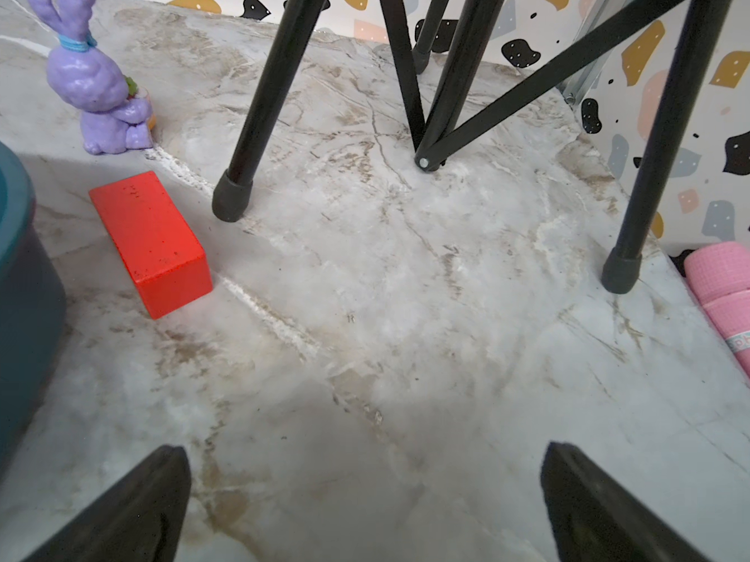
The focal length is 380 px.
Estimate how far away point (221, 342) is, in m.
0.168
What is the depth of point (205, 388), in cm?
15.5
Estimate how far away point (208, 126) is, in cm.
25.4
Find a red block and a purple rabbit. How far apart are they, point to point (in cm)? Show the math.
Red block: at (158, 245), depth ≈ 15.9 cm
Purple rabbit: at (83, 76), depth ≈ 18.7 cm
Offset in the image plane ≈ 9.6 cm
Depth offset = 18.7 − 15.9 = 2.8 cm
Total distance = √(offset in the image plane² + depth offset²) = √(9.6² + 2.8²) = 10.0 cm
